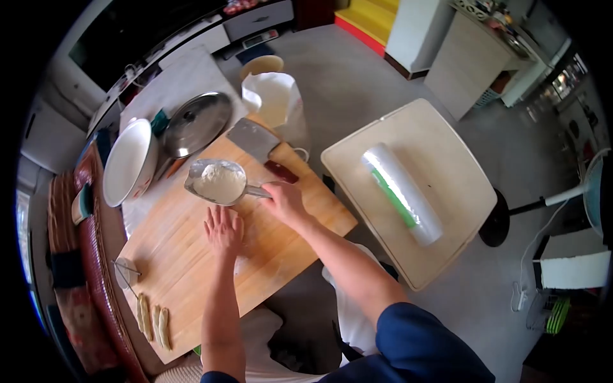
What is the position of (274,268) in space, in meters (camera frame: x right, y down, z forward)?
(-0.111, 0.173, 0.473)

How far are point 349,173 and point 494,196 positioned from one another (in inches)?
22.76

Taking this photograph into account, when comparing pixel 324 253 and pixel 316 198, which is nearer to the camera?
pixel 324 253

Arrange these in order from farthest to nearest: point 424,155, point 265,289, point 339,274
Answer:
point 424,155, point 265,289, point 339,274

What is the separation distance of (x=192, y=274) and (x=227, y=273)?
0.621 ft

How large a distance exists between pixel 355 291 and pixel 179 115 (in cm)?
88.7

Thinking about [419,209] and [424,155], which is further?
[424,155]

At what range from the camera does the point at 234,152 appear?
556 mm

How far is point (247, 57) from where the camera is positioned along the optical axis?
1.265 metres

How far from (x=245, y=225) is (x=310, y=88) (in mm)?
1036

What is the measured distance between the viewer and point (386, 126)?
59.7cm

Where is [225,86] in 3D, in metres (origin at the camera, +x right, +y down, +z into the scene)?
(-0.389, -0.480, 0.665)

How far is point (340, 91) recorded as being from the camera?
1109 millimetres

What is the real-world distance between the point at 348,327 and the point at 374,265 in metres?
0.190

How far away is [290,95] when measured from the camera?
603 mm

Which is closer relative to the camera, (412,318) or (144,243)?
(412,318)

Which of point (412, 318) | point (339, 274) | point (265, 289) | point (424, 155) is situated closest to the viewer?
point (412, 318)

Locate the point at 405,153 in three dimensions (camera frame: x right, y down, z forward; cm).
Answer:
(28.4, -15.1, 57.8)

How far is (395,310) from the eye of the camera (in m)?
0.245

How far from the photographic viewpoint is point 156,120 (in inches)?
23.71

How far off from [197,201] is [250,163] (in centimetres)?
21.3

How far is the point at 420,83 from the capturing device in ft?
3.584

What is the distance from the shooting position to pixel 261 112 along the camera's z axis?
604mm
